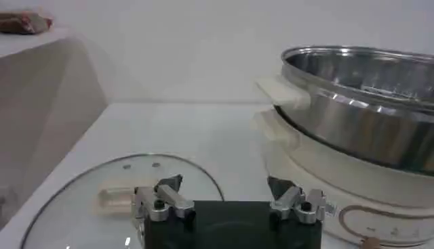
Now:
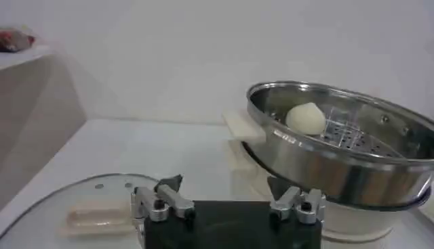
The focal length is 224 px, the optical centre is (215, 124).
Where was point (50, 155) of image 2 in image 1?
[76, 141]
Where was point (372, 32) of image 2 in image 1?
out of view
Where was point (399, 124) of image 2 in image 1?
out of view
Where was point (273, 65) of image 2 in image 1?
[300, 35]
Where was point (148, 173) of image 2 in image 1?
[175, 152]
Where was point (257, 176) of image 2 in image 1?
[298, 146]
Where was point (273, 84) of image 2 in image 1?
[309, 50]
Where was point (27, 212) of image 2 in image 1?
[59, 193]
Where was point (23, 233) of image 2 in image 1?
[58, 212]
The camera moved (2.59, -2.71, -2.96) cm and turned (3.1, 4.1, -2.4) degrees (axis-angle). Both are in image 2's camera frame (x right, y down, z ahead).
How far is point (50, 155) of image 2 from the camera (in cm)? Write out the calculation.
Same point in image 1: (76, 141)
Lens distortion: small
Without the rotation = (76, 141) rotated by (-3.1, -4.1, 2.4) degrees = (51, 148)
Shift in y = 148 - 155 = -7 px, too small to triangulate
Depth ~ 78.3 cm
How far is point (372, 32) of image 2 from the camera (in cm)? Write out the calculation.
Same point in image 1: out of view, so can't triangulate
Depth ~ 64.0 cm
